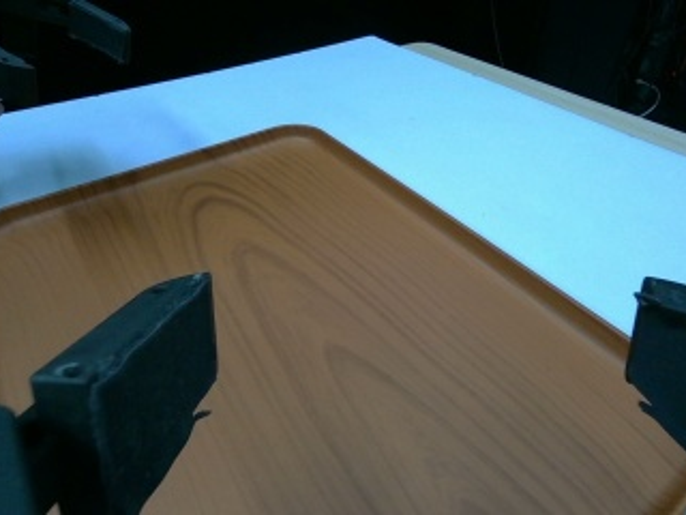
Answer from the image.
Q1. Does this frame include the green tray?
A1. No

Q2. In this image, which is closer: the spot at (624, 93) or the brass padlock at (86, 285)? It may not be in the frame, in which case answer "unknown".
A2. unknown

Q3. Which would the camera see as farther away: the spot at (356, 301) or the tray at (243, 247)? It may not be in the frame, in which case answer "unknown".
A3. The tray at (243, 247)

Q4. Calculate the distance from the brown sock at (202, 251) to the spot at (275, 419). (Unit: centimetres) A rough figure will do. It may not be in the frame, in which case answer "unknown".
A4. unknown

Q5. Can you tell if the spot at (118, 121) is closer to the camera than the spot at (663, 327)?
A5. No

